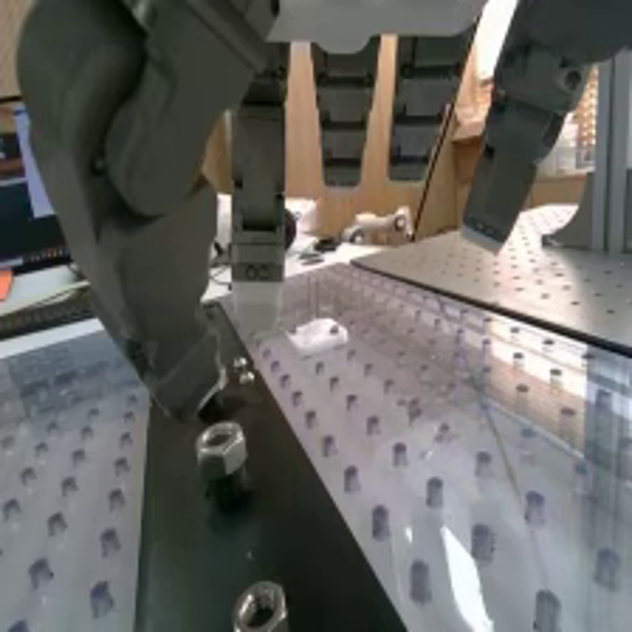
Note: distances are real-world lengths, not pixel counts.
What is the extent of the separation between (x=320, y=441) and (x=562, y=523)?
10.2 centimetres

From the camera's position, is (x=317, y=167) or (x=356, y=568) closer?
(x=356, y=568)

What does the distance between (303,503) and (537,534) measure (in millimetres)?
80

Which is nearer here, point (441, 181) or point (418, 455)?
point (418, 455)

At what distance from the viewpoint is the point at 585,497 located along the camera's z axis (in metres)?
0.14

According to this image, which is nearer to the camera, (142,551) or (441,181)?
(142,551)

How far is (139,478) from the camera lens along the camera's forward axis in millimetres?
189

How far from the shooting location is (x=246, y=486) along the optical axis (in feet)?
0.51

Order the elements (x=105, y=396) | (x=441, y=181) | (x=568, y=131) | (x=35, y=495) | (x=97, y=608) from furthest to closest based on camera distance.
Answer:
(x=441, y=181)
(x=568, y=131)
(x=105, y=396)
(x=35, y=495)
(x=97, y=608)

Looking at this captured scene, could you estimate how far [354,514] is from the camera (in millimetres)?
147

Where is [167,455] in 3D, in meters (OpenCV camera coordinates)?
(-0.074, 0.051, 0.186)

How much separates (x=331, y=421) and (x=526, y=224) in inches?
19.38

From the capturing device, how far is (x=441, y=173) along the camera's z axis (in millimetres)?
3284

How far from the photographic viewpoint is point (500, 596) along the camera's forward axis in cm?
11.1

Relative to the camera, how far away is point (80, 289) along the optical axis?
107.9 centimetres

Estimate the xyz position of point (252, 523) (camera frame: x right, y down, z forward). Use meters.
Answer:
(-0.024, 0.057, 0.140)

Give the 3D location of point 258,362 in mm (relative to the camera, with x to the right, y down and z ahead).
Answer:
(-46, 27, 285)

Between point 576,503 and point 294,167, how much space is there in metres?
2.75

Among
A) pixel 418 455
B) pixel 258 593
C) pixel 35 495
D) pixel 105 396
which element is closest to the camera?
pixel 258 593

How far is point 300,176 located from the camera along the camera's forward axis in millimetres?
2760

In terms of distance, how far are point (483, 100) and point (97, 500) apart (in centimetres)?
381.1

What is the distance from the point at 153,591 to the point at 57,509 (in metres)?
0.09

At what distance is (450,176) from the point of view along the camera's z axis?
3.32 meters
